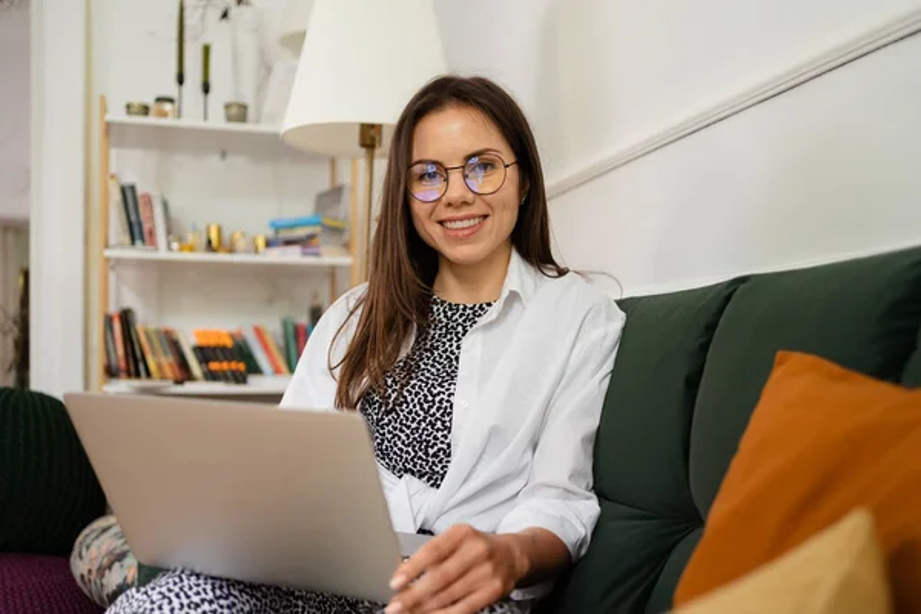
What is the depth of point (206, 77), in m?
3.393
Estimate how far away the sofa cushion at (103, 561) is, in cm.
168.9
